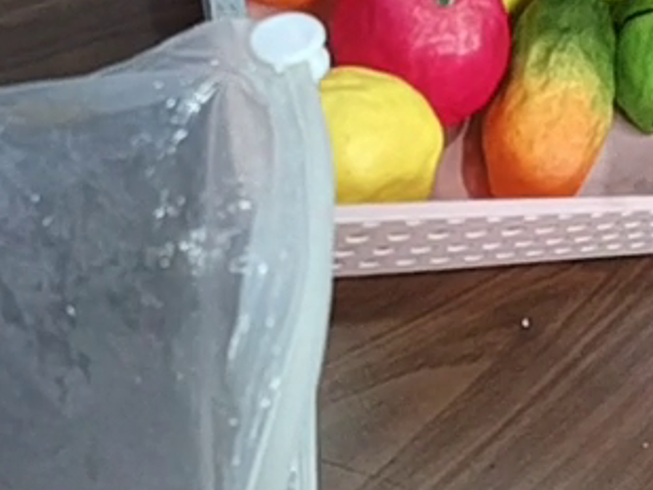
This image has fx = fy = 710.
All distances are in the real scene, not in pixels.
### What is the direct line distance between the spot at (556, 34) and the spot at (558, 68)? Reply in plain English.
Somewhere around 2.0 centimetres.

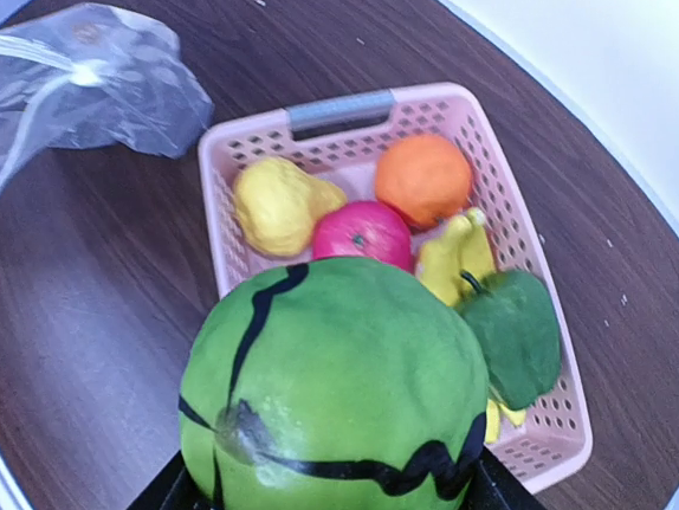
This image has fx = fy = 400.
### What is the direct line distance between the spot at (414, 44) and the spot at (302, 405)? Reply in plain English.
Somewhere around 43.7 centimetres.

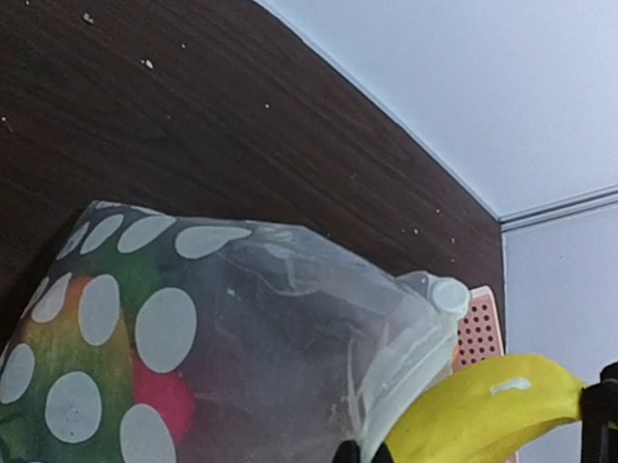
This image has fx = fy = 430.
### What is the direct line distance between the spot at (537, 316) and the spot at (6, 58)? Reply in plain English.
Somewhere around 90.4 centimetres.

